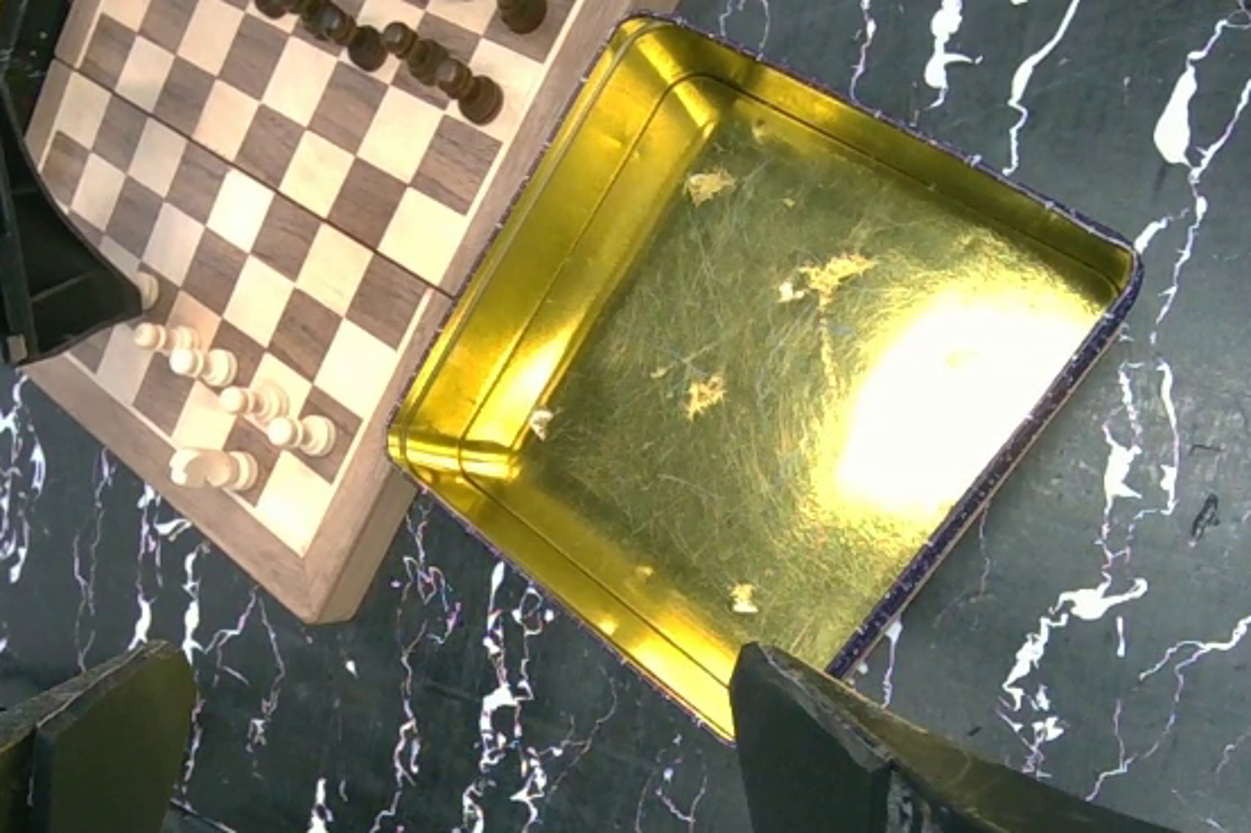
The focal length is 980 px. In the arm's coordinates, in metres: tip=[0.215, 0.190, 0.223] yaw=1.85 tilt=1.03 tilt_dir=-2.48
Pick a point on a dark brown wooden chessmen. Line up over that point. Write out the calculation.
Dark brown wooden chessmen: pixel (473, 89)
Going straight down, the gripper lands at: (799, 623)
Offset right in the image ≈ -0.102 m
Offset up in the image ≈ 0.192 m
Image right, in the arm's axes = (cos(yaw), sin(yaw)) = (cos(1.85), sin(1.85)) = (-0.276, 0.961)
Image up, in the arm's axes = (-sin(yaw), cos(yaw)) = (-0.961, -0.276)
Move = offset right · image right + offset up · image up = -0.102 · (-0.276, 0.961) + 0.192 · (-0.961, -0.276) = (-0.156, -0.151) m
Goal = tip + move = (0.215, 0.190) + (-0.156, -0.151) = (0.059, 0.039) m
Distance to move = √((-0.156)² + (-0.151)²) = 0.217 m
Lined up before moving (within 0.02 m)? 0.217 ≥ 0.02, so no
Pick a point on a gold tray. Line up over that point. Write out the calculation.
Gold tray: pixel (780, 326)
Going straight down, the gripper lands at: (799, 623)
Offset right in the image ≈ -0.003 m
Offset up in the image ≈ 0.099 m
Image right, in the arm's axes = (cos(yaw), sin(yaw)) = (cos(1.85), sin(1.85)) = (-0.276, 0.961)
Image up, in the arm's axes = (-sin(yaw), cos(yaw)) = (-0.961, -0.276)
Move = offset right · image right + offset up · image up = -0.003 · (-0.276, 0.961) + 0.099 · (-0.961, -0.276) = (-0.094, -0.030) m
Goal = tip + move = (0.215, 0.190) + (-0.094, -0.030) = (0.121, 0.160) m
Distance to move = √((-0.094)² + (-0.030)²) = 0.099 m
Lined up before moving (within 0.02 m)? 0.099 ≥ 0.02, so no
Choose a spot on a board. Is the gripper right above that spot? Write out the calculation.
Board: pixel (274, 177)
Going straight down, the gripper lands at: (799, 623)
Offset right in the image ≈ -0.205 m
Offset up in the image ≈ 0.185 m
Image right, in the arm's axes = (cos(yaw), sin(yaw)) = (cos(1.85), sin(1.85)) = (-0.276, 0.961)
Image up, in the arm's axes = (-sin(yaw), cos(yaw)) = (-0.961, -0.276)
Move = offset right · image right + offset up · image up = -0.205 · (-0.276, 0.961) + 0.185 · (-0.961, -0.276) = (-0.121, -0.248) m
Goal = tip + move = (0.215, 0.190) + (-0.121, -0.248) = (0.094, -0.058) m
Distance to move = √((-0.121)² + (-0.248)²) = 0.276 m
Lined up (within 0.02 m)? 0.276 ≥ 0.02, so no
